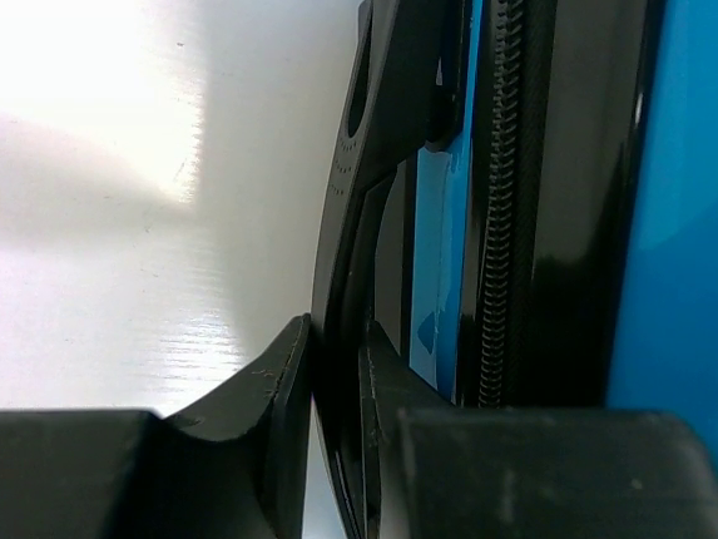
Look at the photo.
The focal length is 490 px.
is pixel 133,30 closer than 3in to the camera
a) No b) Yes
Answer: a
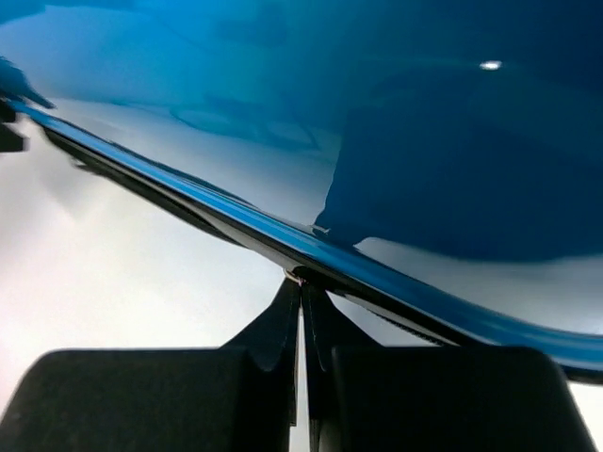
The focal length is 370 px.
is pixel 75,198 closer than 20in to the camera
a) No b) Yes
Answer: b
